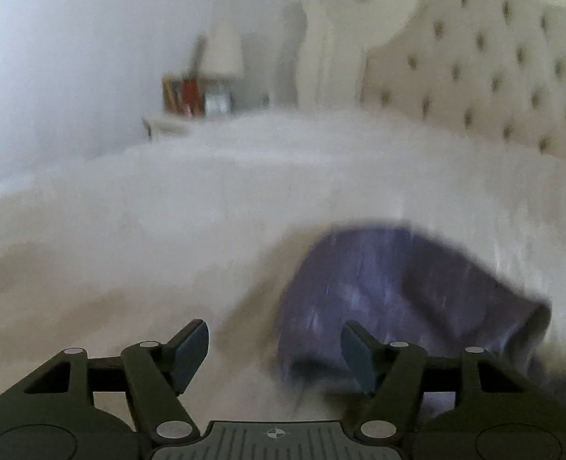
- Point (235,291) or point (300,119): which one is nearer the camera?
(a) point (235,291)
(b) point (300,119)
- a
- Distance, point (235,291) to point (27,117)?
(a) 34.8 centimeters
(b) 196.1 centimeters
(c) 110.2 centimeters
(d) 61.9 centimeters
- c
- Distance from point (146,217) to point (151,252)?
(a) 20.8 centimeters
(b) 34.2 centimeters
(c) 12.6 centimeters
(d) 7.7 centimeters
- d
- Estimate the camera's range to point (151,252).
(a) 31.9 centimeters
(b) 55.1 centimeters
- a
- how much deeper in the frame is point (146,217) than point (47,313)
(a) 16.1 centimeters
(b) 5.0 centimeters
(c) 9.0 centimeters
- a
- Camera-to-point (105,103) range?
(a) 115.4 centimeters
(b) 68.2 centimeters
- a
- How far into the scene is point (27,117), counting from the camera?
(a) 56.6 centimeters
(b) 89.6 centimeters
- b
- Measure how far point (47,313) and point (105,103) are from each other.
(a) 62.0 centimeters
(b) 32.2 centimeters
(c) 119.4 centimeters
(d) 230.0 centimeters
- c
